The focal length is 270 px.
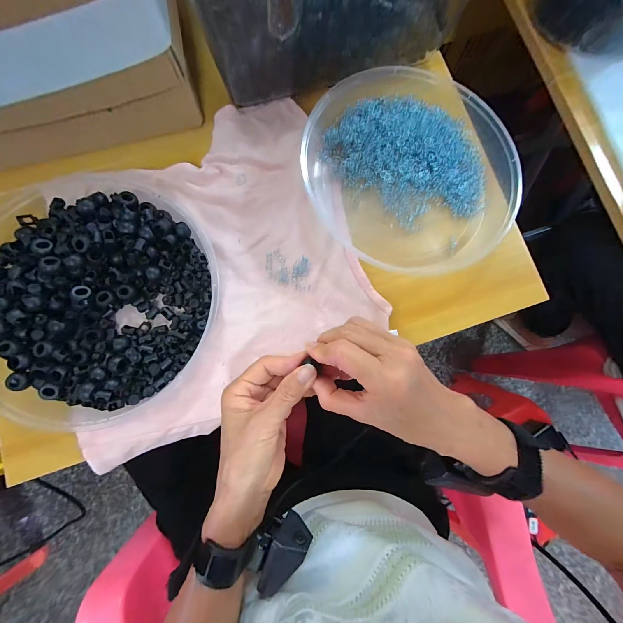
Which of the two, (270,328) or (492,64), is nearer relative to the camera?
(270,328)

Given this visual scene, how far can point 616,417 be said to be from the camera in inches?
20.81

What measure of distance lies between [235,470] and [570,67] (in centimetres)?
69.2

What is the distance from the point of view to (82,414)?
26.8 cm

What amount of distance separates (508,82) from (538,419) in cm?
82.4

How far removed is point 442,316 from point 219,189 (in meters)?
0.29

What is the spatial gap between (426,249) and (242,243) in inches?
8.08

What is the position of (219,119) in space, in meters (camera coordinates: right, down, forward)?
(-0.106, -0.221, 0.311)

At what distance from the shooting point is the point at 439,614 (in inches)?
7.38

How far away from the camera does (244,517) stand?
0.719 feet

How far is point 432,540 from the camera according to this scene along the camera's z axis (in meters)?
0.28

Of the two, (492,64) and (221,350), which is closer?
(221,350)

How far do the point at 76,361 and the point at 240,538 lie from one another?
8.76 inches

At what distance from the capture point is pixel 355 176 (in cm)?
30.8

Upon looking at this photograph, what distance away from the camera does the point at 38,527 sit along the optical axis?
69.4cm

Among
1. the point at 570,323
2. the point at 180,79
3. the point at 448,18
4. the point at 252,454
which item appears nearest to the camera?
the point at 252,454

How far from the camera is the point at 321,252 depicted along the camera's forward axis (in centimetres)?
30.1

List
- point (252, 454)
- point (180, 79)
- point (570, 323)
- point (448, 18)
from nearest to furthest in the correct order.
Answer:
point (252, 454) < point (180, 79) < point (448, 18) < point (570, 323)

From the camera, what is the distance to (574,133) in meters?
0.41

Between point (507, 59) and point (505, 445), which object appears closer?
point (505, 445)

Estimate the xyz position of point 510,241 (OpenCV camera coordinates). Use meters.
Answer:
(0.229, -0.080, 0.313)

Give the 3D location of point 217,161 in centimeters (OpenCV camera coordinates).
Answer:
(-10.6, -16.9, 30.6)

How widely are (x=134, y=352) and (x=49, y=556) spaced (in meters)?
0.89
